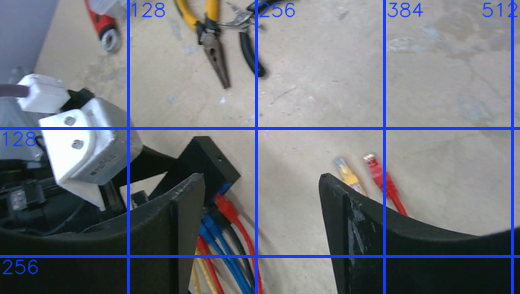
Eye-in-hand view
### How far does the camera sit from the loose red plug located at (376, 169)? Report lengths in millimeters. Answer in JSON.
{"estimate_mm": 240}

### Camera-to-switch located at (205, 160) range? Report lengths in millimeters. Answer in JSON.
{"estimate_mm": 297}

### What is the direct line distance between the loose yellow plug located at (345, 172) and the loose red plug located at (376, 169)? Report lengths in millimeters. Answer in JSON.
{"estimate_mm": 28}

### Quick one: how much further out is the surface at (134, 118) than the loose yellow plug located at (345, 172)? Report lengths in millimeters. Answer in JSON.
{"estimate_mm": 137}

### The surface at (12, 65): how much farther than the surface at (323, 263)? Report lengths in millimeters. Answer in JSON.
{"estimate_mm": 267}

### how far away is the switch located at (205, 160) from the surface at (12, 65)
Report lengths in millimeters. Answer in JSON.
{"estimate_mm": 535}

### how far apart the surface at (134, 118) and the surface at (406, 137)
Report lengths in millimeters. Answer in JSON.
{"estimate_mm": 355}

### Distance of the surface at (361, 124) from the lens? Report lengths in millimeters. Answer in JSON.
{"estimate_mm": 250}

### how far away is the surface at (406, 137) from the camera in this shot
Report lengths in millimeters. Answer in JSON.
{"estimate_mm": 233}

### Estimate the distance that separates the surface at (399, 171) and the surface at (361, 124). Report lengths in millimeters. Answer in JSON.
{"estimate_mm": 54}

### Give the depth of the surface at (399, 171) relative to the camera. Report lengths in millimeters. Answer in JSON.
{"estimate_mm": 236}

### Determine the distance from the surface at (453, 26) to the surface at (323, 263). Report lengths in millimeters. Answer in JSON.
{"estimate_mm": 243}

